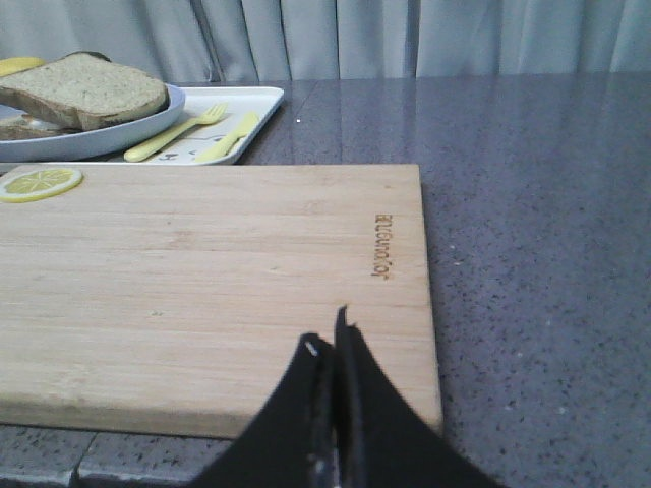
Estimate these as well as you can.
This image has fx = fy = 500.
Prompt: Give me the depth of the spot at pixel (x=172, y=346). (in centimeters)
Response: ~21.4 cm

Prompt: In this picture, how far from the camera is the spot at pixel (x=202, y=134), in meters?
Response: ~0.509 m

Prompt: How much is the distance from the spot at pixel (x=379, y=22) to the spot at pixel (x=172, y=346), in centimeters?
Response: ~60.5 cm

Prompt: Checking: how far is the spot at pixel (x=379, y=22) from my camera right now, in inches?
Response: ~27.4 in

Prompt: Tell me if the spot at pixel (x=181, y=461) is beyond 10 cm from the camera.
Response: Yes

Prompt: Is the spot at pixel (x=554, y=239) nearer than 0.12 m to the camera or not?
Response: No

